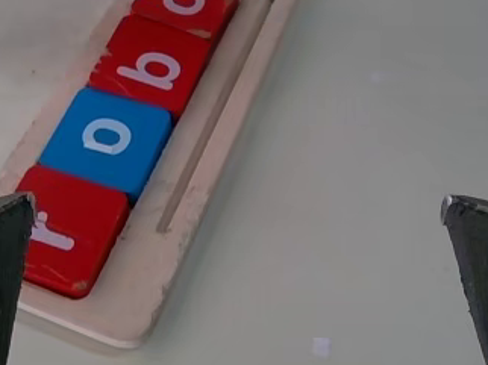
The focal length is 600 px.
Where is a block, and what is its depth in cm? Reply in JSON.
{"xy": [106, 141], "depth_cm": 18.4}
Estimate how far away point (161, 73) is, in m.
0.197
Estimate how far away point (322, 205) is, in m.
0.186
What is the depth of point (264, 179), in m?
0.191
